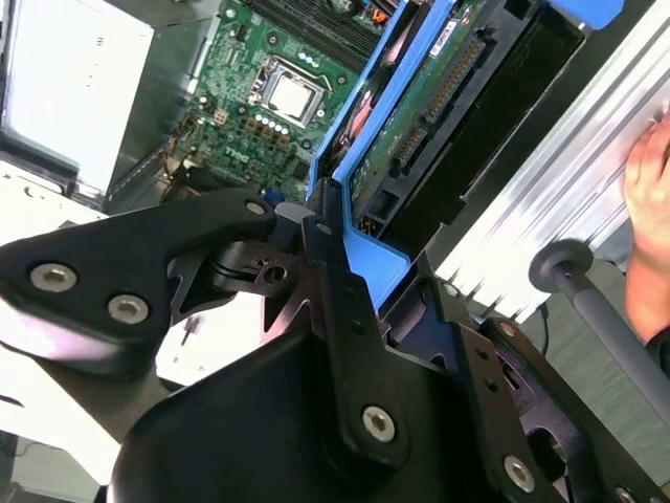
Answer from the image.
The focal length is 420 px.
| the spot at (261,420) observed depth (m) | 0.06 |
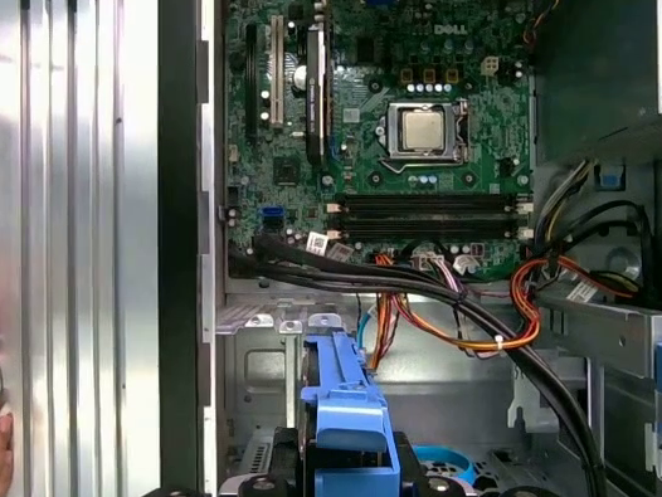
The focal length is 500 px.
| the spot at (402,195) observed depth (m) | 0.39 |
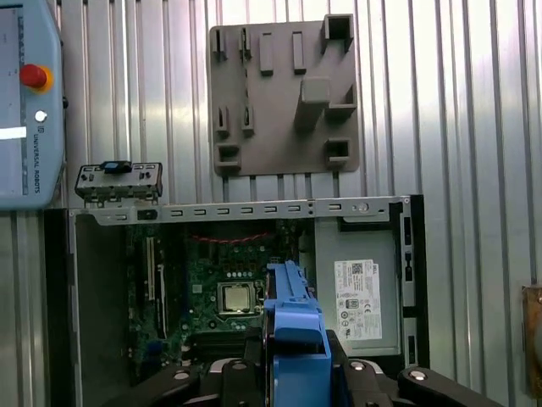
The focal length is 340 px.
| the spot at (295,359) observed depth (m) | 0.12 |
